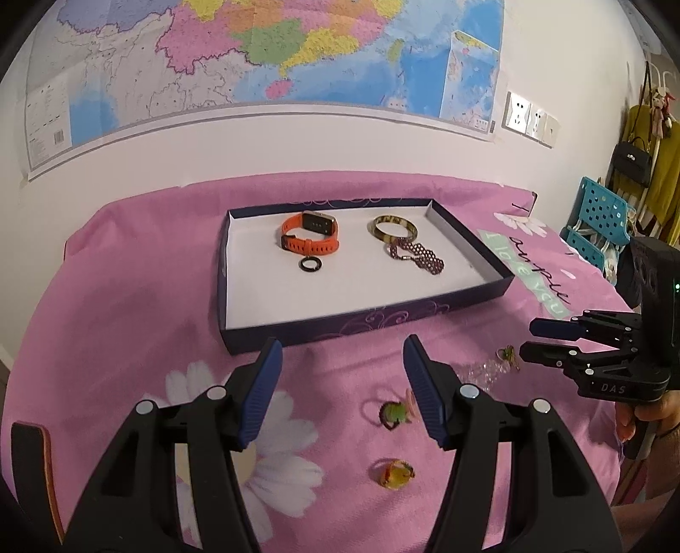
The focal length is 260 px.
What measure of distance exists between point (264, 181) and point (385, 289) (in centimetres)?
24.6

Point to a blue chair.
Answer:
(599, 221)

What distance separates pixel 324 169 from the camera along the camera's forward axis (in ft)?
1.318

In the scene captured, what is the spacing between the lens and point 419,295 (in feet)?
0.858

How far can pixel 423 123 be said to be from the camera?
391mm

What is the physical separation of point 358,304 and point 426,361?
0.151 meters

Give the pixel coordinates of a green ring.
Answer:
[393, 411]

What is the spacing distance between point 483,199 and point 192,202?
566 mm

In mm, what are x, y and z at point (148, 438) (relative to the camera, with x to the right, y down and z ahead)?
(-54, 46, 47)

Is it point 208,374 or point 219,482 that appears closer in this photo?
point 219,482

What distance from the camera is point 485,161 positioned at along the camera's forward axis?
47.8cm

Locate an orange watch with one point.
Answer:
(310, 236)

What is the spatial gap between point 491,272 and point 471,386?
25.7cm

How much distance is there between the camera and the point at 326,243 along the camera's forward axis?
282 millimetres

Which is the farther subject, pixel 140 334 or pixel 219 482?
pixel 140 334

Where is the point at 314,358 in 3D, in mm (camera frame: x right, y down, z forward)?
(-21, 65, 195)

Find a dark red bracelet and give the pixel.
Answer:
(417, 255)

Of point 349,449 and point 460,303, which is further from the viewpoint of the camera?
point 460,303

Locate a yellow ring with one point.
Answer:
(395, 471)

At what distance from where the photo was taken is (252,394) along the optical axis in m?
0.077

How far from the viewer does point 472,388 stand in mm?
75

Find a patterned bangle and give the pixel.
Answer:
[394,226]

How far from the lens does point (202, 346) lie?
18.7cm
